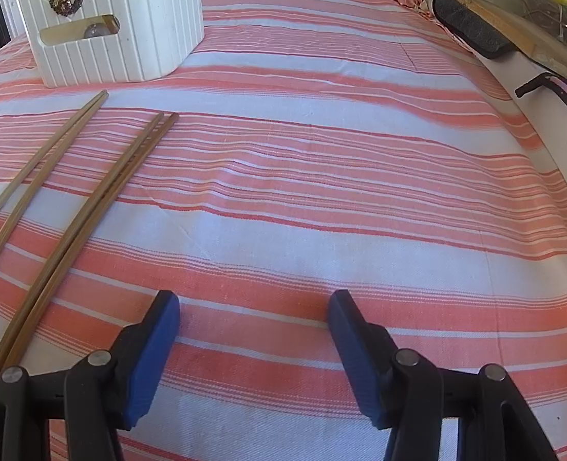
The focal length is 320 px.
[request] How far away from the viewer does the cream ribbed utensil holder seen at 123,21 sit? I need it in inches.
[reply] roughly 7.0 inches
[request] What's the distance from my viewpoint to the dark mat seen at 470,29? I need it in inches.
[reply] roughly 11.4 inches
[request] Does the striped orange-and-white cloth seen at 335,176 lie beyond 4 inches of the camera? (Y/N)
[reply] Y
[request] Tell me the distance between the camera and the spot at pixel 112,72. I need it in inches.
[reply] roughly 8.5 inches
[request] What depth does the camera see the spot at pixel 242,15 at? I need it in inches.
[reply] roughly 13.0 inches
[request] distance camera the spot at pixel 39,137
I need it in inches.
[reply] roughly 7.1 inches
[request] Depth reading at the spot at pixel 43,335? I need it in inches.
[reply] roughly 4.0 inches
